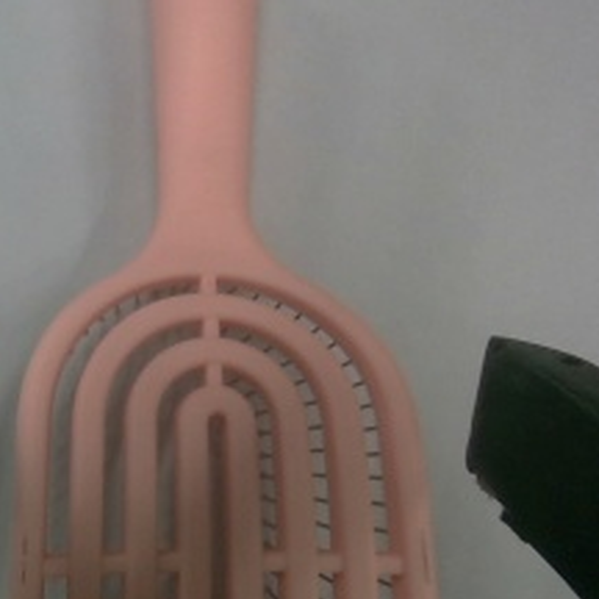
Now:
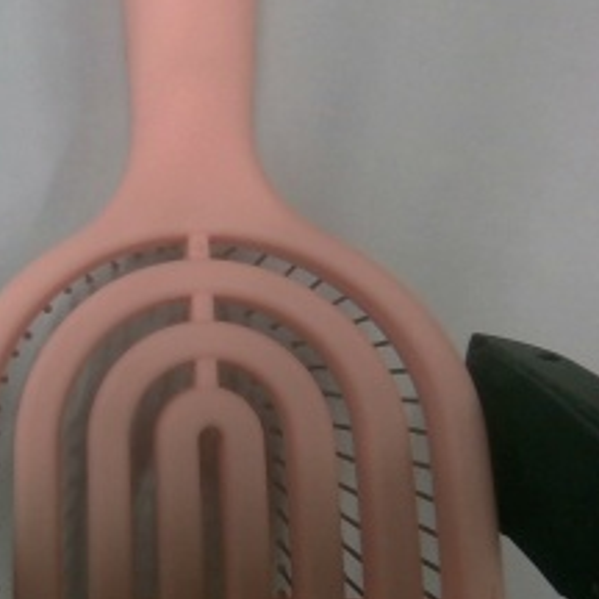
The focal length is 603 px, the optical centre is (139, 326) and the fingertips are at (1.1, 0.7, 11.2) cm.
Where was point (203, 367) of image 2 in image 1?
[211, 370]
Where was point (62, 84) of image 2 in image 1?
[100, 164]
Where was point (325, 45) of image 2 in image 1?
[303, 143]
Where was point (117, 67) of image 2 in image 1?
[143, 154]
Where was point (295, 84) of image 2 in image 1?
[280, 171]
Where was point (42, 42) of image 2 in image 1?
[87, 133]
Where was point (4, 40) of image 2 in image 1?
[57, 129]
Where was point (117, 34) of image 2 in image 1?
[144, 130]
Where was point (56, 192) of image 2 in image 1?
[91, 246]
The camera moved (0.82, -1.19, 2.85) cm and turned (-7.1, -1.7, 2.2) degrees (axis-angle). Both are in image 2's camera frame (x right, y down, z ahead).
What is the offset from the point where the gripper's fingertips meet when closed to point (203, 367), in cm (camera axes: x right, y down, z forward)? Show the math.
Match in image 1: (211, 370)
Lens distortion: small
Corrected for the turn = (211, 370) rotated by (7.1, 1.7, -2.2) degrees = (229, 292)
Disparity in y = 292 - 367 = -75 px
Pixels from centre = 292 - 326 = -34 px
Depth = (focal length · move down - pixels from centre · move ahead) / disparity = (603 · (-1.19) - (-34) · 2.85) / (-75) = (-717.57 - (-96.9)) / (-75) = -620.67 / (-75) = 8.3 cm
Right of the camera = (x - centre x) · depth / focal length = (203 - 139) · 8.3 / 603 = 0.9 cm
Down from the camera = (y - centre y) · depth / focal length = (367 - 326) · 8.3 / 603 = 0.6 cm
Offset = (right, down, depth) - fingertips = (0.9, 0.6, 8.3) - (1.1, 0.7, 11.2) = (-0.2, -0.1, -2.9) cm
Between the fingers? maybe
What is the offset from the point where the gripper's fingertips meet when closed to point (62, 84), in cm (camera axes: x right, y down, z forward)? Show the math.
Match in image 1: (100, 164)
Lens distortion: small
Corrected for the turn = (100, 164) rotated by (7.1, 1.7, -2.2) degrees = (109, 82)
Disparity in x = 109 - 62 = 47 px
Pixels from centre = 109 - 139 = -30 px
Depth = (focal length · move right - pixels from centre · move ahead) / disparity = (603 · 0.82 - (-30) · 2.85) / 47 = (494.46 - (-85.5)) / 47 = 579.96 / 47 = 12.3 cm
Right of the camera = (x - centre x) · depth / focal length = (62 - 139) · 12.3 / 603 = -1.6 cm
Down from the camera = (y - centre y) · depth / focal length = (84 - 326) · 12.3 / 603 = -4.9 cm
Offset = (right, down, depth) - fingertips = (-1.6, -4.9, 12.3) - (1.1, 0.7, 11.2) = (-2.7, -5.6, 1.1) cm
Between the fingers? no
